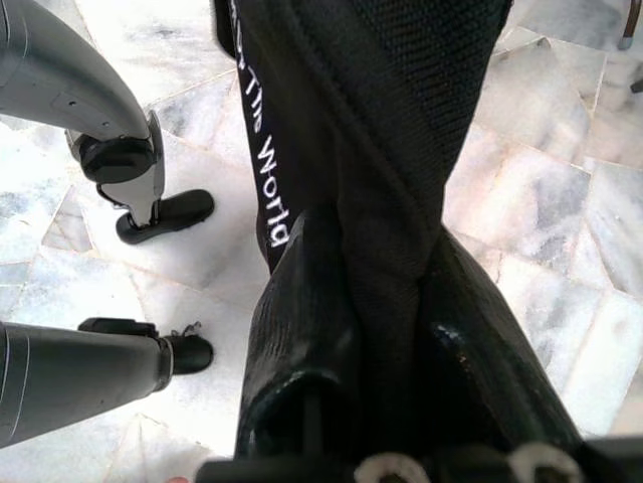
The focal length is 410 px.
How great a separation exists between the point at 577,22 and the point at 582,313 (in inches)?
28.89

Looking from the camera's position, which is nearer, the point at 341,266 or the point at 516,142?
the point at 341,266

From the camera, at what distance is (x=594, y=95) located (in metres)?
0.98

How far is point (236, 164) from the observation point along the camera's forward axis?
0.84m

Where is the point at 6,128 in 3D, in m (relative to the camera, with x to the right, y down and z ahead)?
(-0.632, -0.220, 0.813)

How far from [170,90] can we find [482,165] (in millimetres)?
706

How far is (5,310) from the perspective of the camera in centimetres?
73.7

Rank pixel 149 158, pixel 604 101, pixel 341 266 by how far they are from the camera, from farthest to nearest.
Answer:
pixel 604 101 → pixel 149 158 → pixel 341 266

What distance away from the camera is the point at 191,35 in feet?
2.97

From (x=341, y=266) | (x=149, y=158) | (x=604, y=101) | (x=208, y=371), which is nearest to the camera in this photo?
(x=341, y=266)

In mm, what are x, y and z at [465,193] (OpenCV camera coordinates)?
(320, -97, 895)

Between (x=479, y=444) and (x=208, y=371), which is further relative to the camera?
(x=208, y=371)

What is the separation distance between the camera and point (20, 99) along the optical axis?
0.29 m

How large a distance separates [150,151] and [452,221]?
645 millimetres

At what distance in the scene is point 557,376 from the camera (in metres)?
0.83

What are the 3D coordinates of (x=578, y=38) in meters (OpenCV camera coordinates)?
(0.649, -0.501, 1.015)

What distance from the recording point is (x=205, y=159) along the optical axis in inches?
32.89

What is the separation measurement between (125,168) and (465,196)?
0.70 m

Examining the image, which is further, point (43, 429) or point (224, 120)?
point (224, 120)

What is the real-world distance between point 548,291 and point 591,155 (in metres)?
0.35

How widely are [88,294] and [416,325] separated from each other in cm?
83.6

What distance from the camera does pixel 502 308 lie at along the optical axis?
0.204 feet

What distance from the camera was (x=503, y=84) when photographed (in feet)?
3.17
